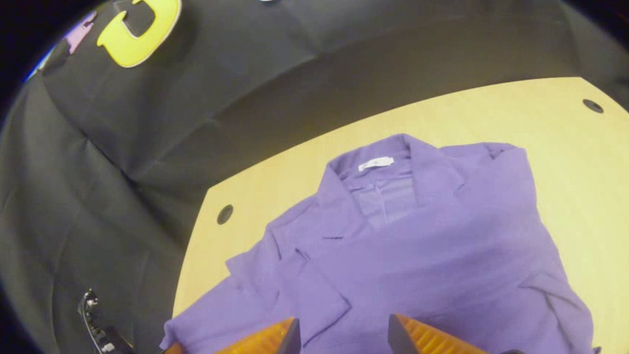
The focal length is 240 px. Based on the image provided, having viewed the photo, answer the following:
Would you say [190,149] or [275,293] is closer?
[275,293]

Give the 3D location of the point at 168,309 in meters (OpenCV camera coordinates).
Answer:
(-0.641, 0.580, 0.687)

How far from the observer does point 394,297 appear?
0.632ft

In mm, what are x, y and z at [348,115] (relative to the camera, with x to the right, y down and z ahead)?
(71, -156, 500)

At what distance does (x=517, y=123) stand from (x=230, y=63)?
0.55 m

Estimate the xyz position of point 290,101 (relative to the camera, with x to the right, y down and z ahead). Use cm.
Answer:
(-5.3, -18.6, 48.1)

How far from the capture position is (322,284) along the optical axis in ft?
0.82

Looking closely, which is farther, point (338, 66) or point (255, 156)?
point (255, 156)

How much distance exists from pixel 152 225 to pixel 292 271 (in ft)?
2.43

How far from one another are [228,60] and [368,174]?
1.247ft

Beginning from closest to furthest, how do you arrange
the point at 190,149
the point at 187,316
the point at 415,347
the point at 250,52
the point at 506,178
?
the point at 415,347 → the point at 506,178 → the point at 187,316 → the point at 250,52 → the point at 190,149

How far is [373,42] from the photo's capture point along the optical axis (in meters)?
0.36

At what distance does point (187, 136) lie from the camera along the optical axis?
1.829 ft

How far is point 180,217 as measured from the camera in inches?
32.56

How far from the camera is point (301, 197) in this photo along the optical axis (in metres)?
0.42

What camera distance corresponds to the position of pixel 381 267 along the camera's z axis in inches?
8.86

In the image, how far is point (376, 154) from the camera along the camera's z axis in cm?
36.4

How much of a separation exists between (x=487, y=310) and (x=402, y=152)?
0.890ft

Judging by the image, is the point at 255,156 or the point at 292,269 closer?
the point at 292,269

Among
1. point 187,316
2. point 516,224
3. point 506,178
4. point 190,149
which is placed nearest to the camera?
point 516,224

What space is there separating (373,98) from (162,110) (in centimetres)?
50.8

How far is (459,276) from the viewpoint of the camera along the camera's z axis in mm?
163

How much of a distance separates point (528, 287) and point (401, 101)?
0.45 meters
